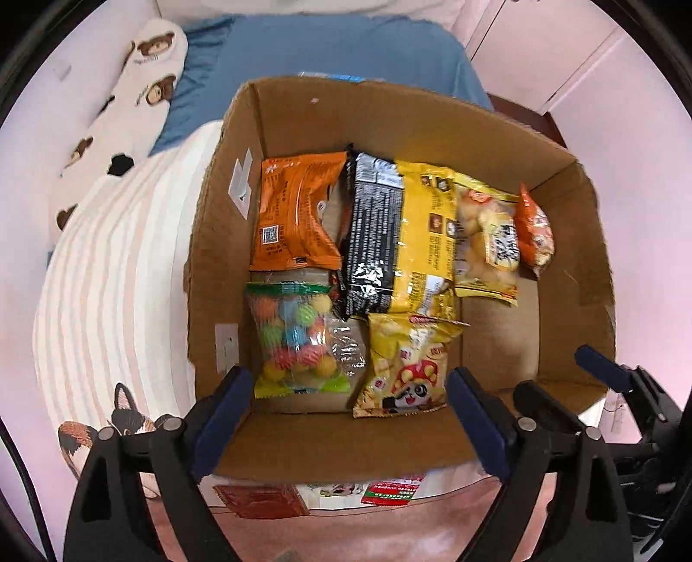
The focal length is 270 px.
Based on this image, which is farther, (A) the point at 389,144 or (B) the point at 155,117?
(B) the point at 155,117

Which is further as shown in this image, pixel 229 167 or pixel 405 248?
pixel 405 248

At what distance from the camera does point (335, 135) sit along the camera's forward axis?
8.31 inches

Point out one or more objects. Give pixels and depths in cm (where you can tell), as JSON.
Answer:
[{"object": "orange-red pack", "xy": [534, 229], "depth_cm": 20.8}, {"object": "yellow bun pack", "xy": [485, 242], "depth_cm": 22.1}, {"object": "bear-print pillow", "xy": [143, 87]}, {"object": "orange pack", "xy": [294, 216], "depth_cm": 21.0}, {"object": "yellow panda chip bag", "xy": [407, 368], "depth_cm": 19.8}, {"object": "striped cushion", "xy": [108, 281]}]

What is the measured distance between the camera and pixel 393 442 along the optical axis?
0.498 ft

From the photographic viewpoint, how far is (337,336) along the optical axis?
0.723 feet

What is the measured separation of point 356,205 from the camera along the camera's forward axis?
211mm

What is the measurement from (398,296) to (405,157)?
0.14 m

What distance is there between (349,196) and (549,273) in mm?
237

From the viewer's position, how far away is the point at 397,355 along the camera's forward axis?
198mm

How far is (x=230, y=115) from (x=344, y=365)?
21.0 centimetres

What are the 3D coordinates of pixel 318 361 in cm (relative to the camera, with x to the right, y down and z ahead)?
(-2.0, 5.1, 19.1)

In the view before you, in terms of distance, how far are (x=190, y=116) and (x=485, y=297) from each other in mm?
917

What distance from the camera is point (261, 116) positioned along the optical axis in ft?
0.59

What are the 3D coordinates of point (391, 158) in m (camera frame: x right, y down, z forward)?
(0.045, -0.130, 0.238)

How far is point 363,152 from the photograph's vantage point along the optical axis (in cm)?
23.1

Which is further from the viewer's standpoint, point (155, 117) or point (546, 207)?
point (155, 117)

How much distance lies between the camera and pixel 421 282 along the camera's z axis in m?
0.21
